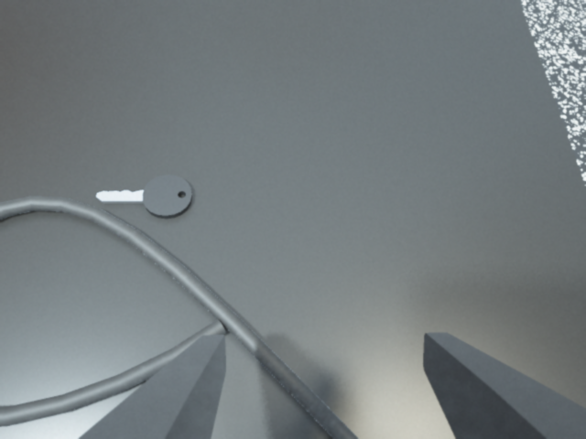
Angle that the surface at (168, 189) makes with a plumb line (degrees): 90°
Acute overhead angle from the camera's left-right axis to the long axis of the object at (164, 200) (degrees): 23°
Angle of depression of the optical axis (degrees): 60°
